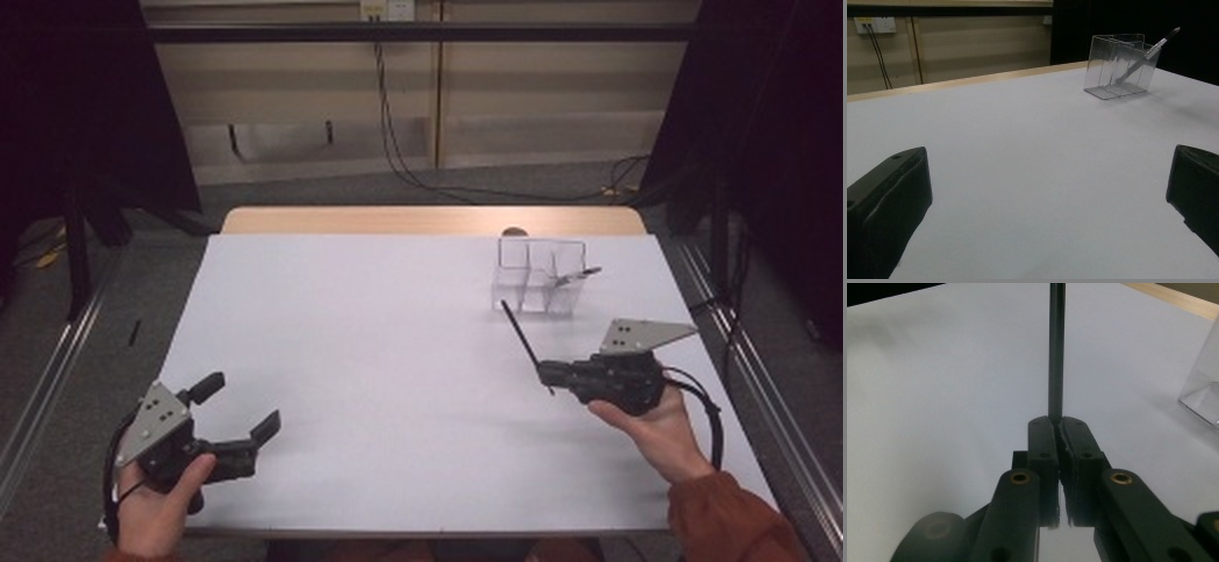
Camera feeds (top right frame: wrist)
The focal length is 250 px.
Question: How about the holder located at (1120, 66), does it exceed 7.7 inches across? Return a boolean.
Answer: False

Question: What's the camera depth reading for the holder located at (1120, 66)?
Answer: 16.9 inches

